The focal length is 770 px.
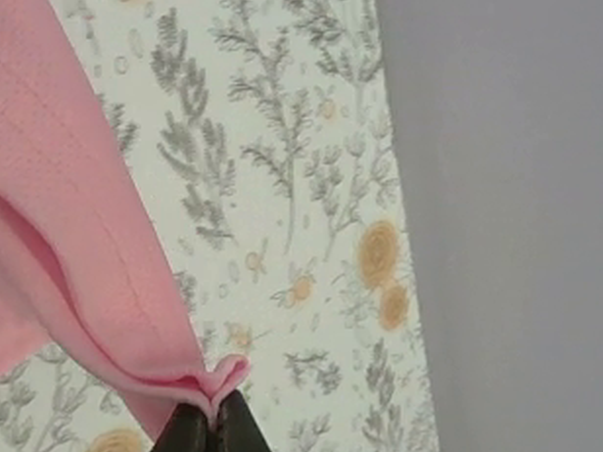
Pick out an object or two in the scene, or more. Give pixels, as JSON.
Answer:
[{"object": "pinched pink hem", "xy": [85, 261]}]

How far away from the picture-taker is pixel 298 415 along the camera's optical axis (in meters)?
0.42

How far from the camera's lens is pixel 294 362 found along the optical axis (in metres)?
0.42

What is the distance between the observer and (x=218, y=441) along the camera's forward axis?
114mm

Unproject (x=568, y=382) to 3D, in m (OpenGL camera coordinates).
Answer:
(0.163, -0.097, -0.484)

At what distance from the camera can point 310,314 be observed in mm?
420

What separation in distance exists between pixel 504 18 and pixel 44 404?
29.4 cm

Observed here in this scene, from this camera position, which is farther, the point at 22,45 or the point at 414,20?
the point at 414,20

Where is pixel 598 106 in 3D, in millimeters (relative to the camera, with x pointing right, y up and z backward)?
(145, 57, -402)

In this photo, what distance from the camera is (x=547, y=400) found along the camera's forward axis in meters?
0.50

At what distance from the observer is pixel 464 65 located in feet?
1.44

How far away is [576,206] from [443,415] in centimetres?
20.5

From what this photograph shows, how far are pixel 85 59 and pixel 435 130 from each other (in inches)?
9.17

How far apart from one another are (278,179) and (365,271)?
0.309 feet

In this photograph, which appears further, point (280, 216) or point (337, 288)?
point (337, 288)

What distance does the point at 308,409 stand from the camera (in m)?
0.43

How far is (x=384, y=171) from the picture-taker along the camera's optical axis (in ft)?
1.48

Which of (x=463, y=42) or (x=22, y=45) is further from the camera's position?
(x=463, y=42)
